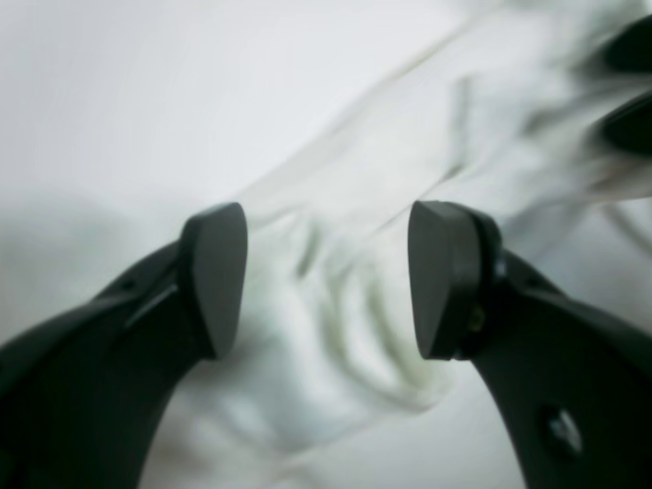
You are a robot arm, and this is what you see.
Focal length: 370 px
Distance from the surface at (18,24) to the surface at (371,459)?

14.0 inches

Please report the distance between the lens and the surface at (304,94).

9.6 inches

What's the range from the camera to the surface at (329,399)?

8.8 inches

From where this photo was taken, how far away is the surface at (18,24)?

9.5 inches

How far off is the surface at (68,118) from the surface at (394,305)?

9.3 inches

the depth at the surface at (475,389)?

9.2 inches

At what distance from the camera does the surface at (371,459) appear?

8.8 inches

How far is the surface at (304,94) to the surface at (329,399)?

7.6 inches

